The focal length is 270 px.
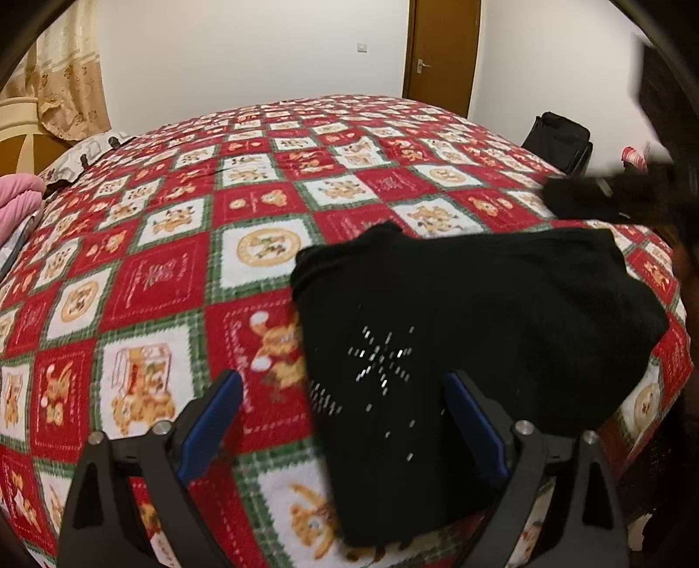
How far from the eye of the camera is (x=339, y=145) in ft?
1.410

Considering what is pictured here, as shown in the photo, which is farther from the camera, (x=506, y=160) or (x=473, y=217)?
(x=506, y=160)

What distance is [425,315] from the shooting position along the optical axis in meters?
0.132

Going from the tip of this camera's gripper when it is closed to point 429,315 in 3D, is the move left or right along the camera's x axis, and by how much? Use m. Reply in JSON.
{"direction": "right", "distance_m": 0.046}

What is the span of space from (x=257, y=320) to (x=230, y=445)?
0.075 m

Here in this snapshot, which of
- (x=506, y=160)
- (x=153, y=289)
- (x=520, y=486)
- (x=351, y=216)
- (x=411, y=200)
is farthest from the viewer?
(x=506, y=160)

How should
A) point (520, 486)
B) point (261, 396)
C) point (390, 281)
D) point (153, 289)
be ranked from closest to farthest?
point (520, 486) < point (261, 396) < point (390, 281) < point (153, 289)

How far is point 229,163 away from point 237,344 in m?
0.346

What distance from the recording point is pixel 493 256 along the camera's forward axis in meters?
0.156

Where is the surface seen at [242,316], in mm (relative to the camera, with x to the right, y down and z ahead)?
(-60, 11, 157)

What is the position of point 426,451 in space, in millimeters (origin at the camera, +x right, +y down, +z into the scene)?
(35, 63, 93)

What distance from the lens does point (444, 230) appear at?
24.2 cm

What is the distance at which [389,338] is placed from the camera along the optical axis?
0.127 meters

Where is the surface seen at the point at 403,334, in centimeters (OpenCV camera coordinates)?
(3.1, 1.7, 12.7)

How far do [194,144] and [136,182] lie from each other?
0.190m

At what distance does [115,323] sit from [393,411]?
0.195 m

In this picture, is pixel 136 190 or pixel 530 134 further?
pixel 530 134

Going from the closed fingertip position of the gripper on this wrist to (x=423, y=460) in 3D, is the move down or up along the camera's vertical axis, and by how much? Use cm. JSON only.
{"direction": "down", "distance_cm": 3.1}

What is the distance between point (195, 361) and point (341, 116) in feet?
2.485

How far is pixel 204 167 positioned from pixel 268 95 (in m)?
1.910

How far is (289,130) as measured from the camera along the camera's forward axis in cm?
52.5

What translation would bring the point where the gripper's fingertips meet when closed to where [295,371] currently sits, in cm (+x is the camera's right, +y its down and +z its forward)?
(-2.4, 0.4, 0.6)

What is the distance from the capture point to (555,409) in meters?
0.089

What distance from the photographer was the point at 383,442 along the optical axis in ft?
0.324

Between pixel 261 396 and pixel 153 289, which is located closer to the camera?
pixel 261 396

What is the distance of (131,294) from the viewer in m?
0.164

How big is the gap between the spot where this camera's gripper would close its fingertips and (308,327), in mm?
27
